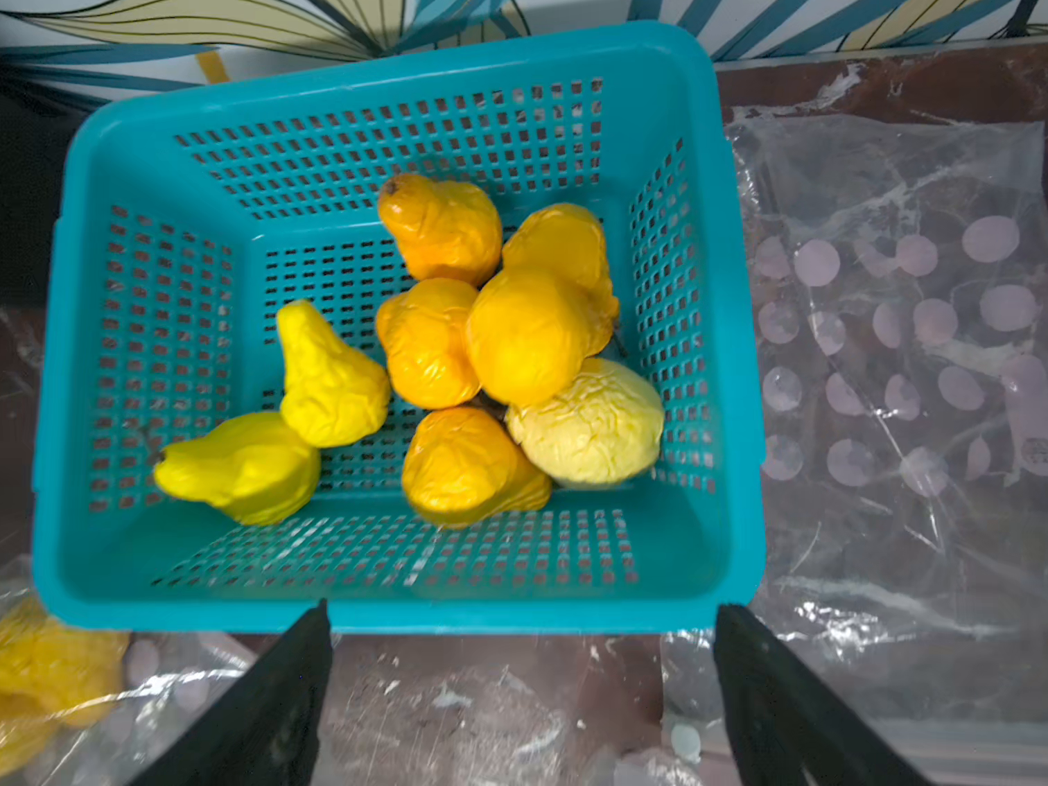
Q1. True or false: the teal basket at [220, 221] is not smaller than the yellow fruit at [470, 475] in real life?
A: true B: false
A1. A

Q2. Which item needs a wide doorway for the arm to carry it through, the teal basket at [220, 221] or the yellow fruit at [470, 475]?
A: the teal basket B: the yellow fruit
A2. A

